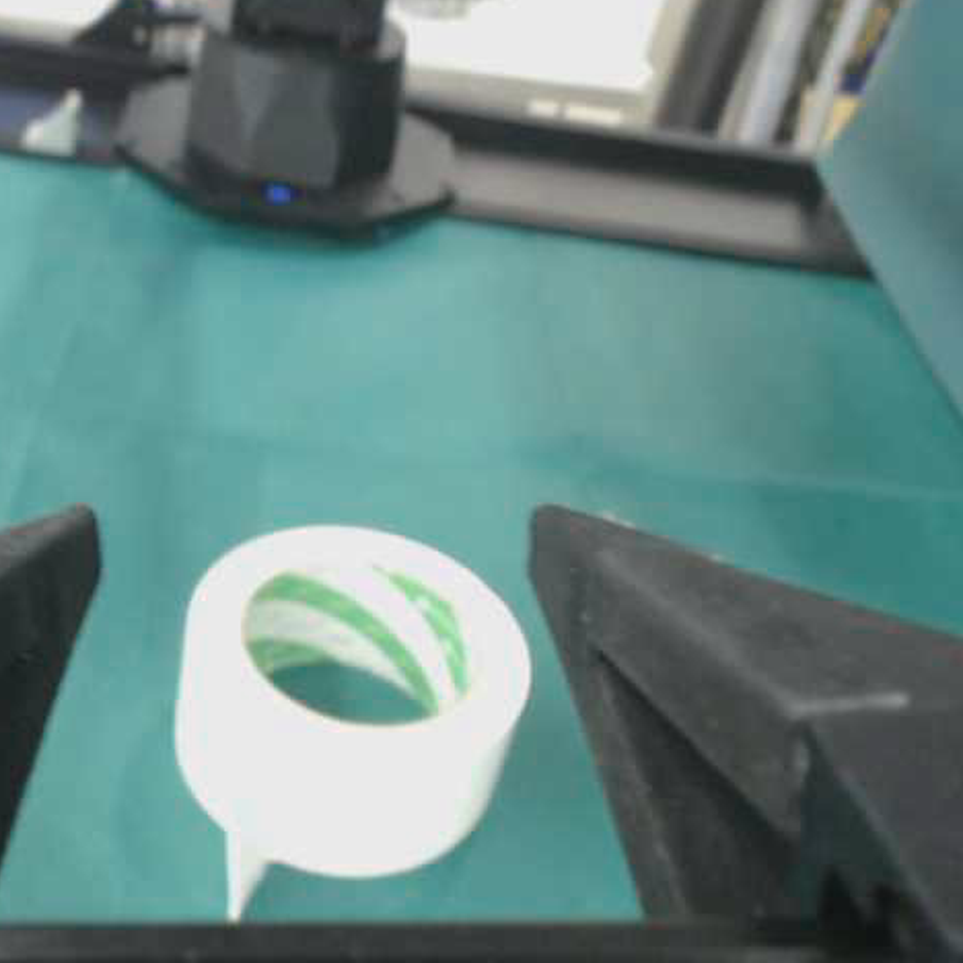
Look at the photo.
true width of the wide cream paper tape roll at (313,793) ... 0.110 m.
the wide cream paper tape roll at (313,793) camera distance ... 0.362 m.
